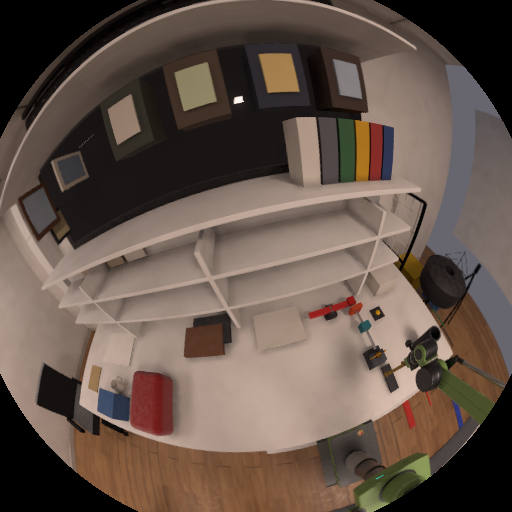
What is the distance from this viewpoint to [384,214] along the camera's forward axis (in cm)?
62.0

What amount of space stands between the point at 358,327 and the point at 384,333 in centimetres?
22.2

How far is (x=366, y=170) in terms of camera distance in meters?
0.597

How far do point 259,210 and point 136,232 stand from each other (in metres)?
0.581

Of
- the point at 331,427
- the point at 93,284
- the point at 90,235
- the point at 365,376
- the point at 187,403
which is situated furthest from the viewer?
the point at 90,235

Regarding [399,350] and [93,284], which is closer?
[399,350]

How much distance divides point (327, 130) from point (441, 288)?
1369mm

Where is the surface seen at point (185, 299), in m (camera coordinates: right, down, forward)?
(-0.433, 0.267, 0.958)

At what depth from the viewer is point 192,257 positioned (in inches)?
33.09

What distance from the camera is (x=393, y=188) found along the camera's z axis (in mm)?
546

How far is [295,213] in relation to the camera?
0.930m

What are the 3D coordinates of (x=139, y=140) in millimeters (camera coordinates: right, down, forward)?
(-442, -438, 429)

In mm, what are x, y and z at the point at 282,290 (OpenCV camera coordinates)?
(142, 185, 891)

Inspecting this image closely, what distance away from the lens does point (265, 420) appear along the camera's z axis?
1.930 ft

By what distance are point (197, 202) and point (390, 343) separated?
137.4cm

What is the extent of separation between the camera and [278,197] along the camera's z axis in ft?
1.944

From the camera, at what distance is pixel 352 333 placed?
86.7 centimetres

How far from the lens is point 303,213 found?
0.936 metres

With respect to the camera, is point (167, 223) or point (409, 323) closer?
point (167, 223)

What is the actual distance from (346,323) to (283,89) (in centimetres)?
125.9

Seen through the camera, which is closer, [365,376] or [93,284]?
[365,376]

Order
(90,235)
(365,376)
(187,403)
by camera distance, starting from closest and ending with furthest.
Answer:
(365,376)
(187,403)
(90,235)

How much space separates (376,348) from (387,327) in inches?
9.30
